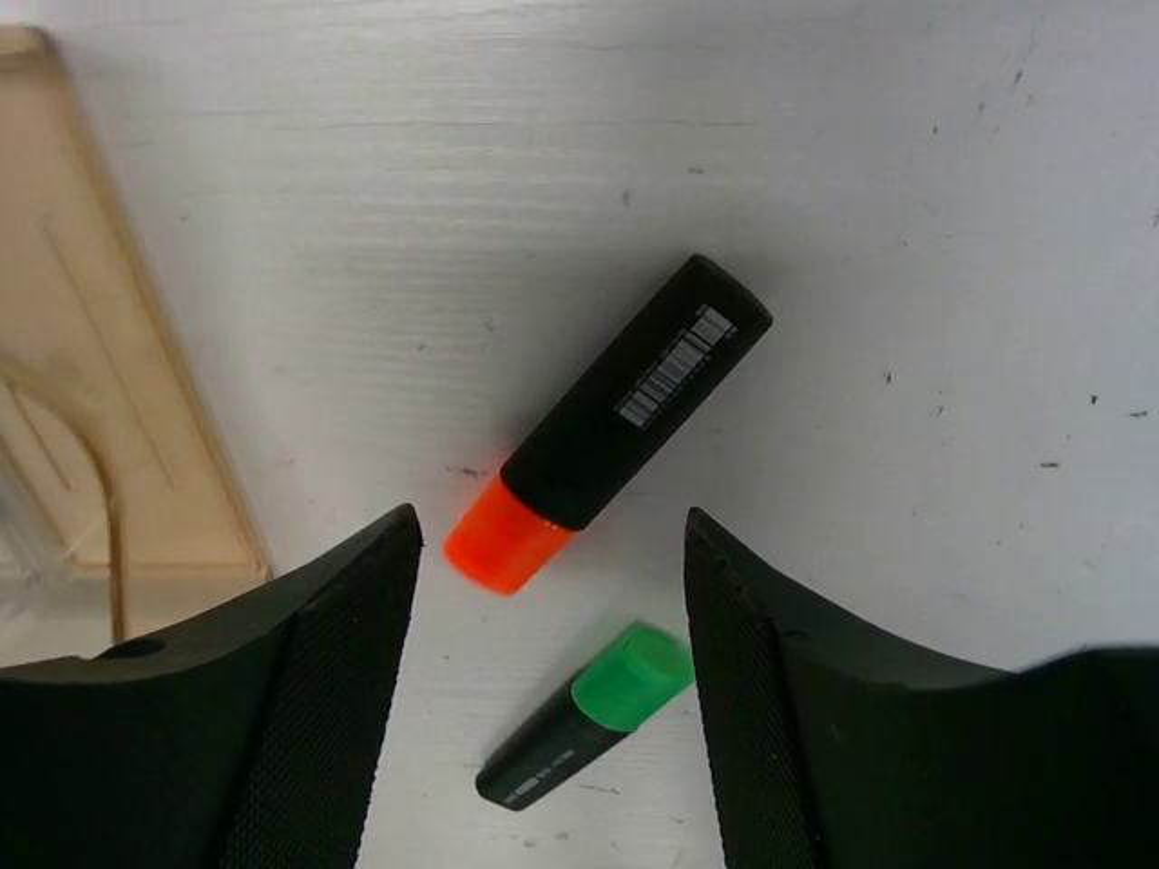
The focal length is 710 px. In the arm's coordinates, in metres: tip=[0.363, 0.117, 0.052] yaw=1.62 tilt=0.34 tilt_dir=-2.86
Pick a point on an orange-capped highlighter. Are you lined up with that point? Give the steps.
Orange-capped highlighter: pixel (616, 422)
Spot straight below the gripper: (563, 456)
Gap right in the image ~ 0.012 m
Gap up in the image ~ 0.009 m
Image right, in the arm's axes = (cos(yaw), sin(yaw)) = (cos(1.62), sin(1.62)) = (-0.049, 0.999)
Image up, in the arm's axes = (-sin(yaw), cos(yaw)) = (-0.999, -0.049)
Move = gap right * image right + gap up * image up = 0.012 * (-0.049, 0.999) + 0.009 * (-0.999, -0.049) = (-0.010, 0.012) m
Target = tip + move = (0.363, 0.117) + (-0.010, 0.012) = (0.353, 0.129) m
Length of the move = sqrt((-0.010)**2 + 0.012**2) = 0.016 m
Lined up (within 0.02 m)? 0.016 < 0.02, so yes
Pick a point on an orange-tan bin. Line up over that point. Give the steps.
Orange-tan bin: pixel (109, 399)
Spot straight below the gripper: (563, 456)
Gap right in the image ~ -0.125 m
Gap up in the image ~ 0.004 m
Image right, in the arm's axes = (cos(yaw), sin(yaw)) = (cos(1.62), sin(1.62)) = (-0.049, 0.999)
Image up, in the arm's axes = (-sin(yaw), cos(yaw)) = (-0.999, -0.049)
Move = gap right * image right + gap up * image up = -0.125 * (-0.049, 0.999) + 0.004 * (-0.999, -0.049) = (0.002, -0.125) m
Target = tip + move = (0.363, 0.117) + (0.002, -0.125) = (0.365, -0.008) m
Length of the move = sqrt(0.002**2 + (-0.125)**2) = 0.125 m
Lined up already (within 0.02 m)? 0.125 >= 0.02, so no
